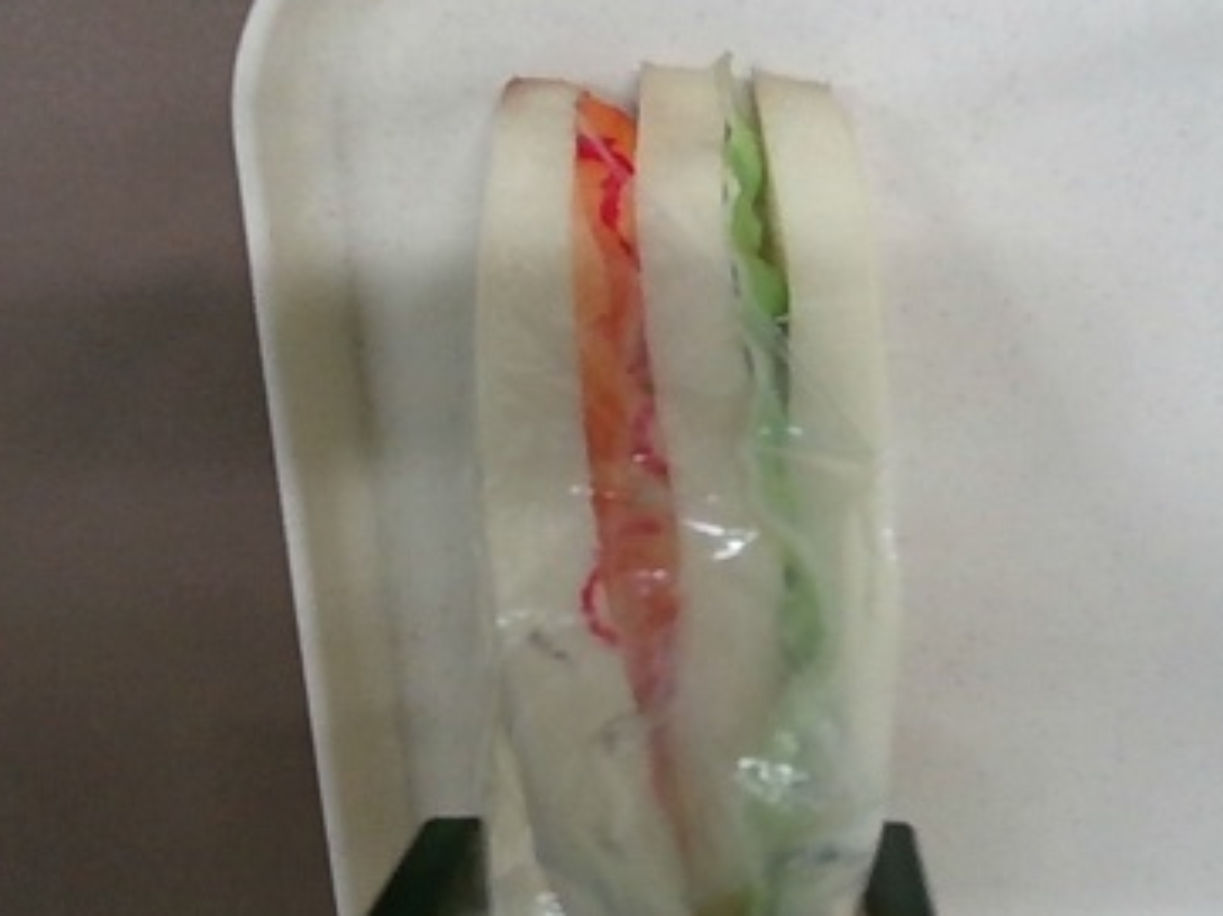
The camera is 19.9 cm above the table.
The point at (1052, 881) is 0.0 cm above the table.
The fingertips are 5.7 cm off the table.
